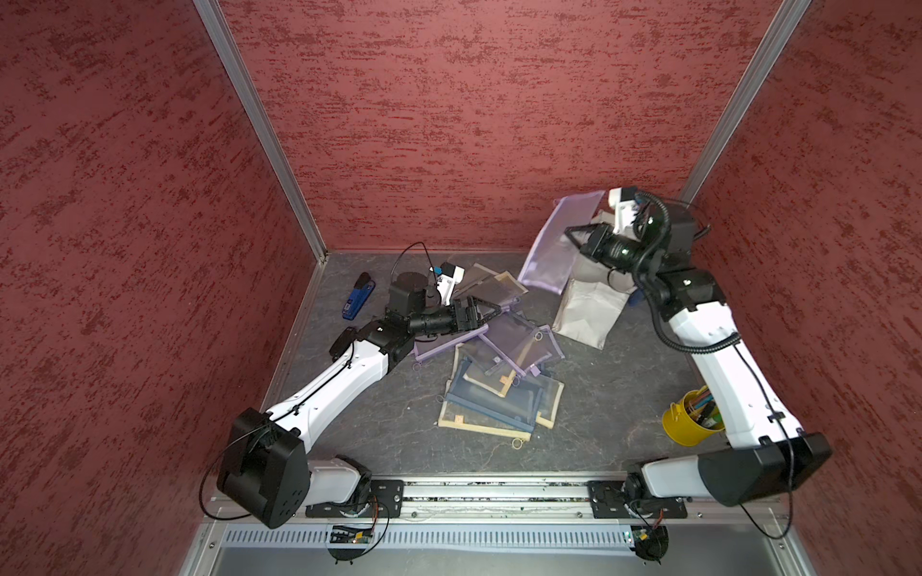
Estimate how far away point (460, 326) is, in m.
0.669
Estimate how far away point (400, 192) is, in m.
1.067
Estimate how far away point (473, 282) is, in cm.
109.1
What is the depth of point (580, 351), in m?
0.995
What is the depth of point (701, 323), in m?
0.470
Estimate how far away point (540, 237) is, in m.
0.751
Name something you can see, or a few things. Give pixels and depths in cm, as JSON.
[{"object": "blue black stapler", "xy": [364, 284], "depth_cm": 108.1}]
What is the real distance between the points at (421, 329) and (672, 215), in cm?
45.6
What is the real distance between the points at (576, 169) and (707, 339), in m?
0.677
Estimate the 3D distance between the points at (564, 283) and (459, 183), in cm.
52.9
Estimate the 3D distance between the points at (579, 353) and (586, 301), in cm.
16.6
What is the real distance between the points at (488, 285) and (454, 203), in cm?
28.0
